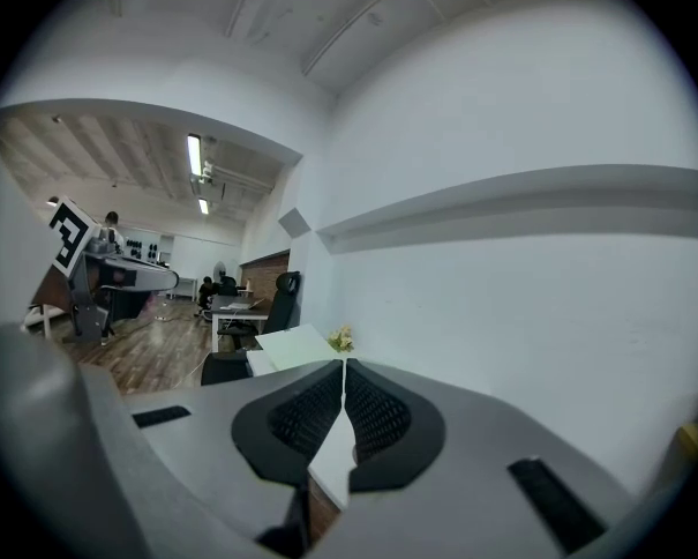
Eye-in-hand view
[request] Along the viewing direction, how far away is the table at (289, 349)?
[reply] 57.2 cm
[request] Guess how far the surface at (324, 345) is from the lens.
[reply] 75.3 cm
[request] I want to know how far the surface at (475, 318) is from the camera.
[reply] 56.5 cm
[request] Could you figure out which of the surface at (308, 260) and the surface at (253, 254) is farther away?
[reply] The surface at (253, 254)
